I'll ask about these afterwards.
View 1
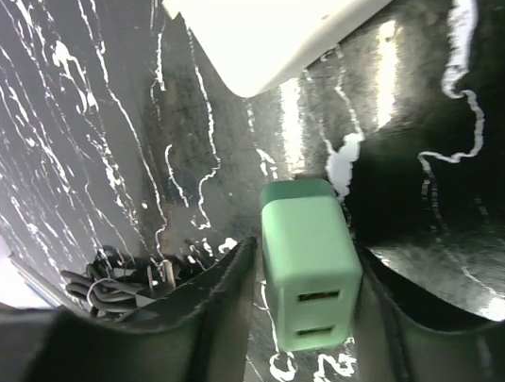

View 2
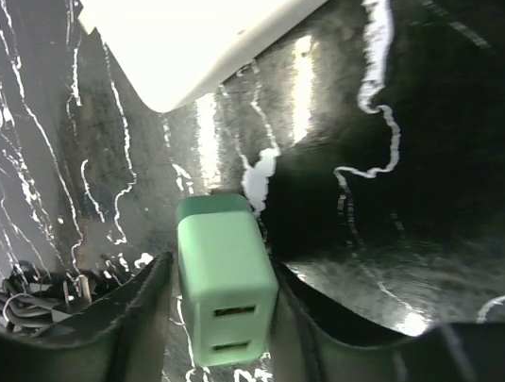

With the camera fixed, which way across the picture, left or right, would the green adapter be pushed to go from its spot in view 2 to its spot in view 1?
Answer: Right
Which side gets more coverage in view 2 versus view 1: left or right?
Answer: Right
